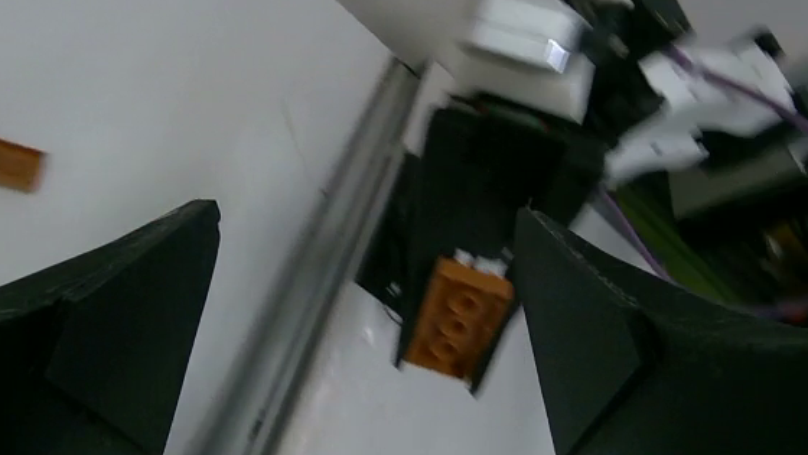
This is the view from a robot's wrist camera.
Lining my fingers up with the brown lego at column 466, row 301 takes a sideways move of 42 mm to the right.
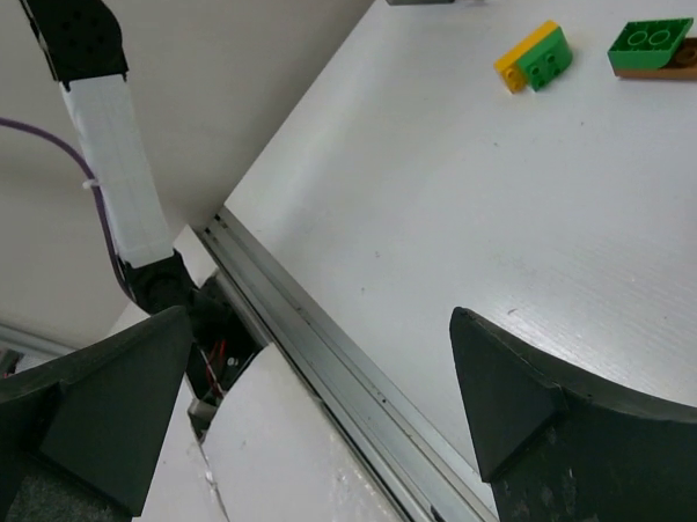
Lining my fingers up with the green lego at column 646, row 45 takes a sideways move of 249 mm to the right.
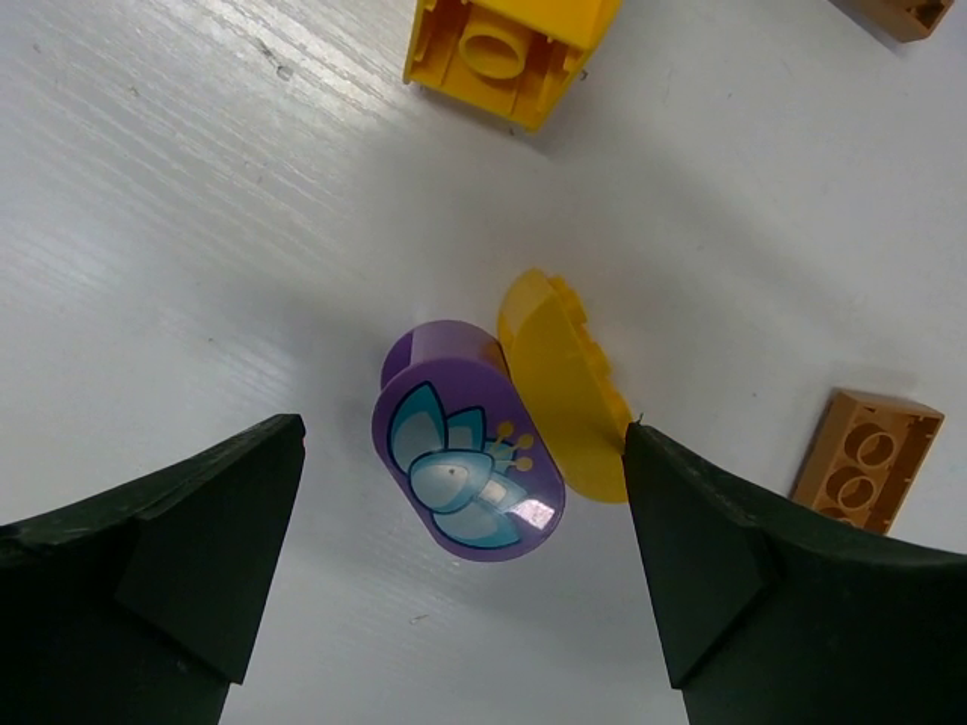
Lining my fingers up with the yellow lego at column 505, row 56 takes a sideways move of 10 mm to the right.
